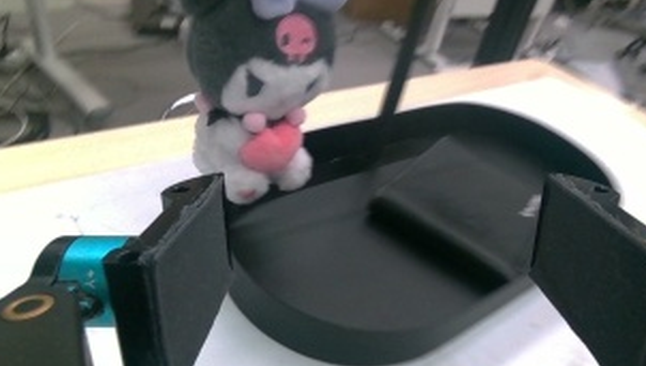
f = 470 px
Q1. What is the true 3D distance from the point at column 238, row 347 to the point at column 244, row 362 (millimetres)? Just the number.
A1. 8

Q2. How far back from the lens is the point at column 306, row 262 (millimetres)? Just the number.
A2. 256

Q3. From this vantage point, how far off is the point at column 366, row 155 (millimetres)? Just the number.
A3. 340

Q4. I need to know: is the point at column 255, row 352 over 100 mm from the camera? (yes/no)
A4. yes

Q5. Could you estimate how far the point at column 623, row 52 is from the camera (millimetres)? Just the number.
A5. 2967

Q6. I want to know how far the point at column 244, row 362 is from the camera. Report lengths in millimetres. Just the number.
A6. 204

